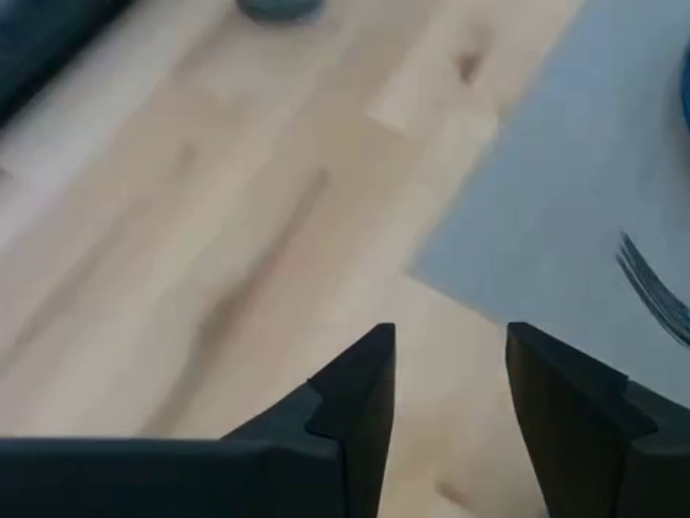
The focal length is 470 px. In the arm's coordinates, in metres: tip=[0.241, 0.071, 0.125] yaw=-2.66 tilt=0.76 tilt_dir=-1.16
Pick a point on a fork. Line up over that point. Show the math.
Fork: pixel (672, 312)
Spot straight below the gripper: (412, 409)
Error right in the picture: about 0.145 m
Error up in the picture: about 0.051 m
Picture right, in the arm's axes = (cos(yaw), sin(yaw)) = (cos(-2.66), sin(-2.66)) = (-0.886, -0.463)
Picture up, in the arm's axes = (-sin(yaw), cos(yaw)) = (0.463, -0.886)
Move = error right * picture right + error up * picture up = 0.145 * (-0.886, -0.463) + 0.051 * (0.463, -0.886) = (-0.105, -0.112) m
New position = tip + move = (0.241, 0.071) + (-0.105, -0.112) = (0.136, -0.041) m
Length of the move = sqrt((-0.105)^2 + (-0.112)^2) = 0.154 m
Already lined up (within 0.02 m)? 0.154 >= 0.02, so no
